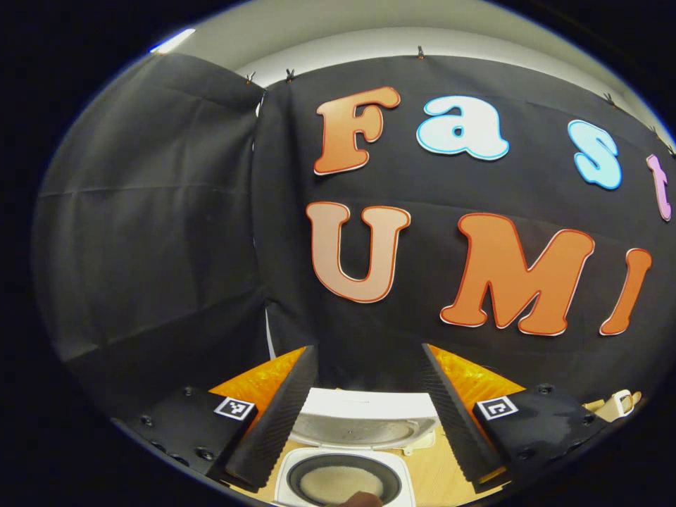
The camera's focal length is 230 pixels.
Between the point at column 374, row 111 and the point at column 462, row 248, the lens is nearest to the point at column 462, row 248.
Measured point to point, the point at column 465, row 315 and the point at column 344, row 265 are 14.4 inches apart.
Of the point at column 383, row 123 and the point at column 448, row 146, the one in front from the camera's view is the point at column 448, row 146.
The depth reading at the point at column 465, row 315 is 17.8 inches.
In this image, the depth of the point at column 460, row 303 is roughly 18.0 inches.
